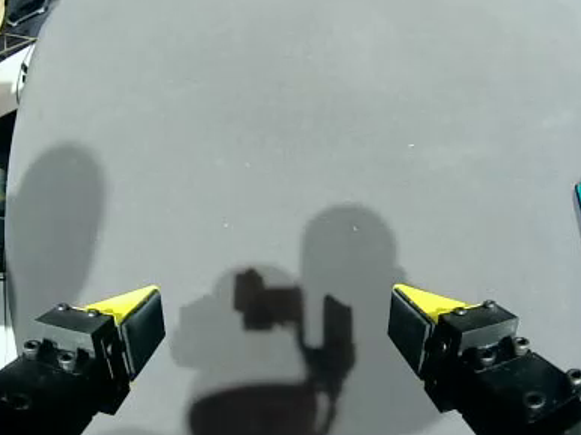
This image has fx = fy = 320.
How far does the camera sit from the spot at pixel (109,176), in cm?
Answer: 25.4 cm
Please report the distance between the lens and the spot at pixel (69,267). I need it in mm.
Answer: 239 mm
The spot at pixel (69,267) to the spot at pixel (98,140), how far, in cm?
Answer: 12.4 cm
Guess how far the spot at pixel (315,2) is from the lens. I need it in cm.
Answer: 28.6 cm
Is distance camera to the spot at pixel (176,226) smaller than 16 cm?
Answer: No
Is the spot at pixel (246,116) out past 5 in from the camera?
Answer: Yes
